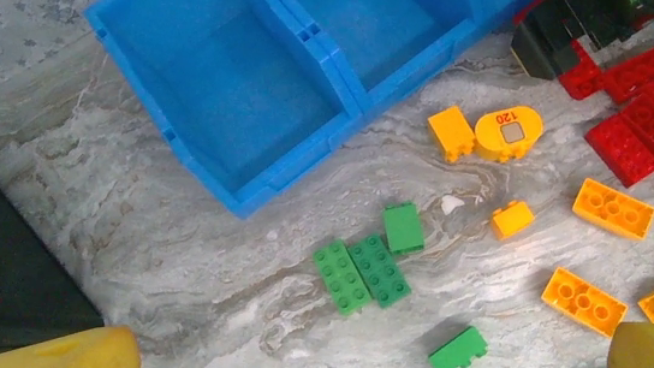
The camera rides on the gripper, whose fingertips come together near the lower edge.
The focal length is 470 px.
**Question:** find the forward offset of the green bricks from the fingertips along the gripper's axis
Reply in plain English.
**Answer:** That'd be 0.284 m.

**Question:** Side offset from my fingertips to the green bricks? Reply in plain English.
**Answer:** 0.003 m to the left.

